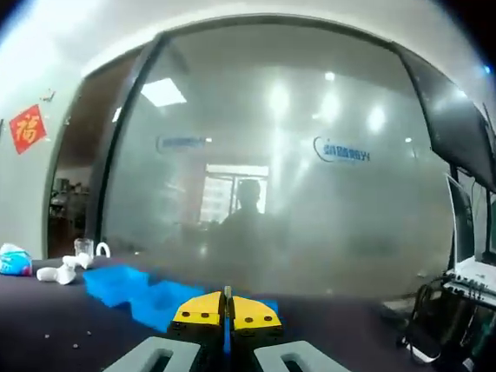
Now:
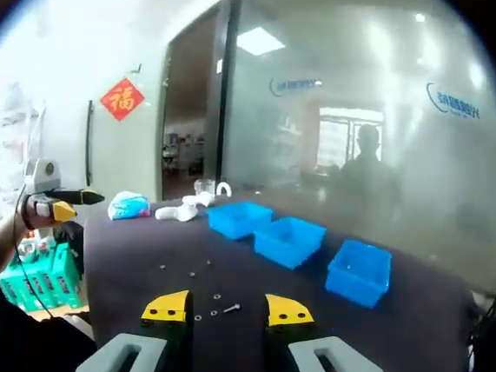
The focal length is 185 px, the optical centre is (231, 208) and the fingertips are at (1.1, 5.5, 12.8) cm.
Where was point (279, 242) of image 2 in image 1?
[155, 307]
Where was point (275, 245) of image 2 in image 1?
[152, 311]
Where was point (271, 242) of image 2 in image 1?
[148, 309]
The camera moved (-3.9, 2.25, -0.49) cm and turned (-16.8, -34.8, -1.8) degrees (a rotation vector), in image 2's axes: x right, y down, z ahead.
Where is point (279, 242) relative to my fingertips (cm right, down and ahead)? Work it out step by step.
In image 1: (155, 307)
Lens distortion: too large to triangulate
Depth by eye ~ 35.7 cm
Right of the camera ~ 9.5 cm
Down from the camera ~ 6.7 cm
Offset = (right, down, depth) - fingertips = (9.5, 6.7, 35.7) - (1.1, 5.5, 12.8) = (8.4, 1.2, 22.9) cm
Between the fingers? no
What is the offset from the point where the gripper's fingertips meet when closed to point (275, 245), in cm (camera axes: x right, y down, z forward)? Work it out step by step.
In image 1: (152, 311)
Lens distortion: too large to triangulate
Depth by eye ~ 36.6 cm
Right of the camera ~ 9.0 cm
Down from the camera ~ 7.6 cm
Offset = (right, down, depth) - fingertips = (9.0, 7.6, 36.6) - (1.1, 5.5, 12.8) = (7.9, 2.1, 23.8) cm
Between the fingers? no
